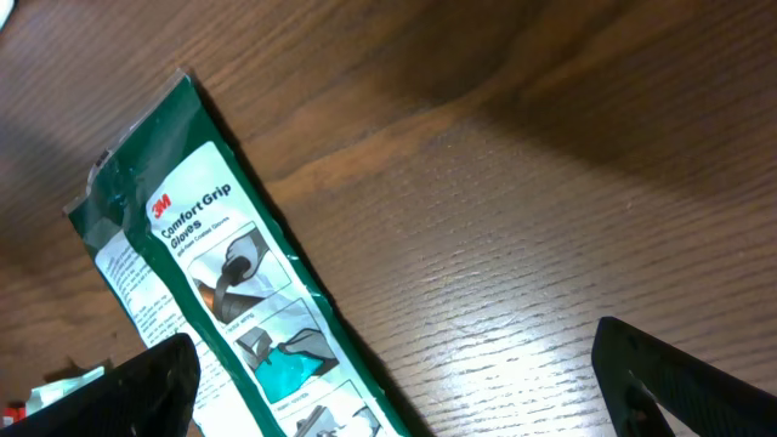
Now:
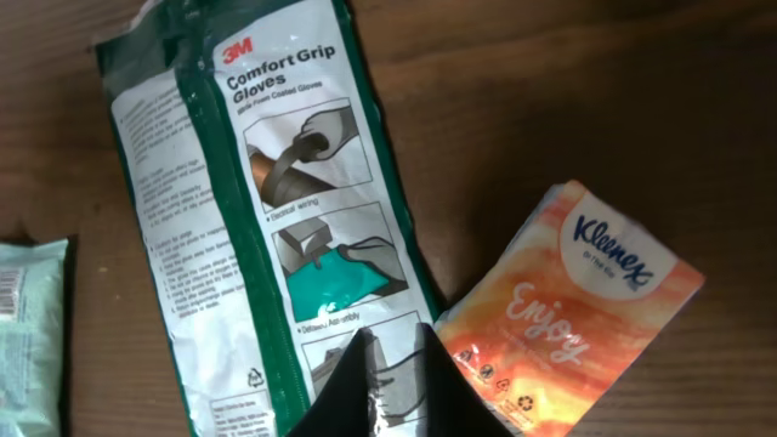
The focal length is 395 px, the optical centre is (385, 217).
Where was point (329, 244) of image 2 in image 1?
[271, 345]
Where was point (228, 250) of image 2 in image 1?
[211, 356]
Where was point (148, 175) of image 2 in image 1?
[138, 312]
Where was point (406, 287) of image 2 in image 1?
[337, 362]
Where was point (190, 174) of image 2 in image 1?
[164, 306]
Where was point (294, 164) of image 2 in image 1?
[228, 289]
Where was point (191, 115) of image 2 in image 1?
[148, 263]
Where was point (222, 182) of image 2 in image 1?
[188, 308]
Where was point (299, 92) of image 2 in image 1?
[214, 230]
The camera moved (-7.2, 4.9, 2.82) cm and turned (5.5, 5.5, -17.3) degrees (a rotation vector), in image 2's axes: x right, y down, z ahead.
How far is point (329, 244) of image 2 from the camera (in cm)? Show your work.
Match in image 1: (271, 345)
Lens distortion: small
Without the rotation = (271, 345) rotated by (-5.5, -5.5, 17.3) degrees = (183, 344)
Shift in x = 183 - 329 = -146 px
Pixels from centre = 183 - 385 = -202 px
Depth = (focal length * move right - pixels from centre * move ahead) / shift = (395 * (-7.2) - (-202) * 2.82) / (-146) = (-2844 - (-569.64)) / (-146) = -2274.36 / (-146) = 15.6 cm
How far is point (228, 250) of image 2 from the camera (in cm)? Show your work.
Match in image 1: (211, 356)
Lens distortion: small
Without the rotation = (211, 356) rotated by (-5.5, -5.5, 17.3) degrees = (114, 338)
Shift in x = 114 - 228 = -114 px
Pixels from centre = 114 - 385 = -271 px
Depth = (focal length * move right - pixels from centre * move ahead) / shift = (395 * (-7.2) - (-271) * 2.82) / (-114) = (-2844 - (-764.22)) / (-114) = -2079.78 / (-114) = 18.2 cm
